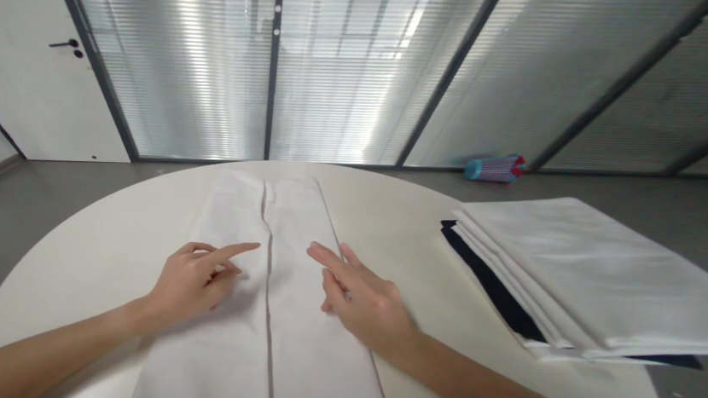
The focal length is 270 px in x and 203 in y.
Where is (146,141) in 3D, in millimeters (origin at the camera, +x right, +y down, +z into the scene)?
(-2461, -987, 2826)

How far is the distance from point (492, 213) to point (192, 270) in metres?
0.39

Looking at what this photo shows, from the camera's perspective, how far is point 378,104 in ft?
24.39

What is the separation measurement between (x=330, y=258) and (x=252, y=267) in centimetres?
14.7

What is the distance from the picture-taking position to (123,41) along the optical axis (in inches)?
108.40

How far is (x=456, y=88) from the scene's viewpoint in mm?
2461

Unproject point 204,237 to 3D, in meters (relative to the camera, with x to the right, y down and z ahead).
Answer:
(-0.224, 0.076, 0.369)

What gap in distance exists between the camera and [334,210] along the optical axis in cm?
53.9

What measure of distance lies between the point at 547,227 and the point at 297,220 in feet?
1.00

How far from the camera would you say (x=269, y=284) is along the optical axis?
0.32 metres

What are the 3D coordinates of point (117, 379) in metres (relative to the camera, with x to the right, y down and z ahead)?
(-0.211, 0.226, 0.172)

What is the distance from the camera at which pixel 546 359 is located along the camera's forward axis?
1.156ft

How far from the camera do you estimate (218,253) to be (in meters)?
0.24

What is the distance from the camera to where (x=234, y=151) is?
19.015 ft

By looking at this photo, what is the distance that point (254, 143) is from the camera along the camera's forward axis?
544.3 cm

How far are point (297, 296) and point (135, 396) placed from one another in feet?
0.68

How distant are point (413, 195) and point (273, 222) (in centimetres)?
34.5
